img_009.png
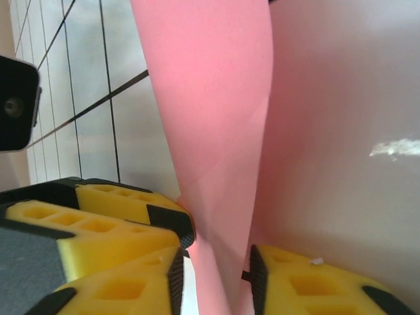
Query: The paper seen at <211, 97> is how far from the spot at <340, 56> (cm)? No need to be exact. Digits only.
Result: 5
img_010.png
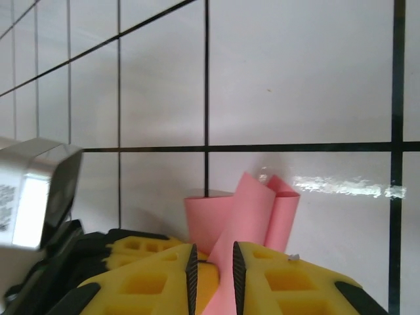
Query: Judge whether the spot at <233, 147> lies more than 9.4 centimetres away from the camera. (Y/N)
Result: Y
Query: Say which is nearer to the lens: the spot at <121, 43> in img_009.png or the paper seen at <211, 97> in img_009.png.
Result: paper seen at <211, 97> in img_009.png
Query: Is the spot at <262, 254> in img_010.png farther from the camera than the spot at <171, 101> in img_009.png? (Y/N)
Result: N
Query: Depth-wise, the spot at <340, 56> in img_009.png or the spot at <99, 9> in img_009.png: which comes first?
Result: spot at <340, 56> in img_009.png
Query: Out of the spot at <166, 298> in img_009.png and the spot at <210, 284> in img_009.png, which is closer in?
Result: spot at <166, 298> in img_009.png
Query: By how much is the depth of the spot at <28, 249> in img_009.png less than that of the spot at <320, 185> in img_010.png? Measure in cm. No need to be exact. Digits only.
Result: 4
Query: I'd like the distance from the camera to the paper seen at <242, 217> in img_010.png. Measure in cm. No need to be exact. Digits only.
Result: 15
